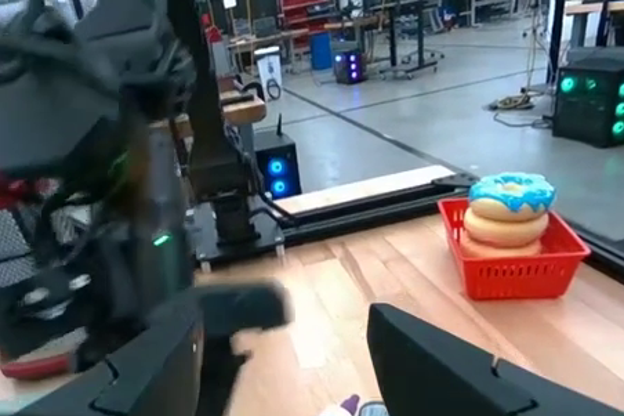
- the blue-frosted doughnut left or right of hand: Right.
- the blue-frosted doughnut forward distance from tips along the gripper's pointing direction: 13.9 in.
